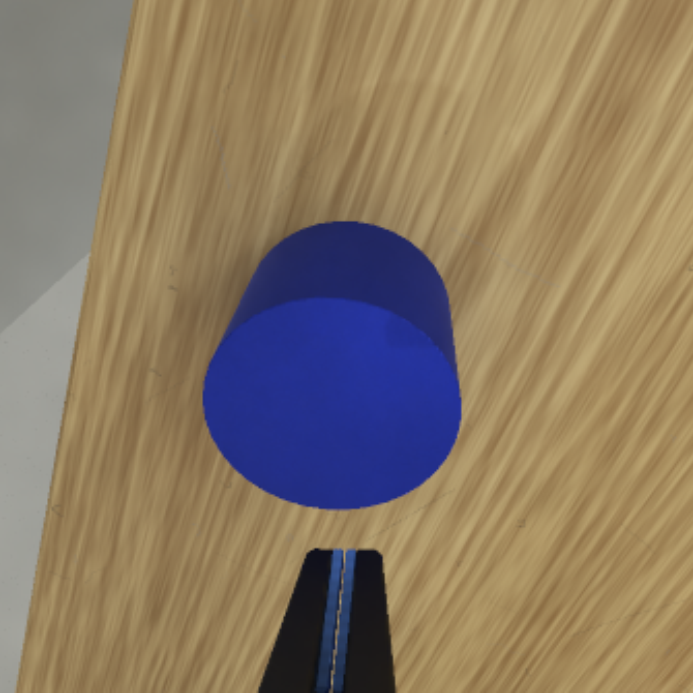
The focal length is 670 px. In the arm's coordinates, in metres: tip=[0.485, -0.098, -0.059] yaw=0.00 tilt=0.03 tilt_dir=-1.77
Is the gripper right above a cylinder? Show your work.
Cylinder: at (338, 371)
Going straight down, the gripper lands at: (357, 439)
Error right in the image ≈ -0.004 m
Error up in the image ≈ 0.020 m
Image right, in the arm's axes = (cos(yaw), sin(yaw)) = (cos(0.00), sin(0.00)) = (1.000, 0.000)
Image up, in the arm's axes = (-sin(yaw), cos(yaw)) = (0.000, 1.000)
Move = error right * image right + error up * image up = -0.004 * (1.000, 0.000) + 0.020 * (0.000, 1.000) = (-0.004, 0.020) m
Goal = tip + move = (0.485, -0.098) + (-0.004, 0.020) = (0.481, -0.078) m
Distance to move = sqrt((-0.004)^2 + 0.020^2) = 0.02040 m
Lined up (within 0.02 m)? 0.02040 >= 0.02, so no
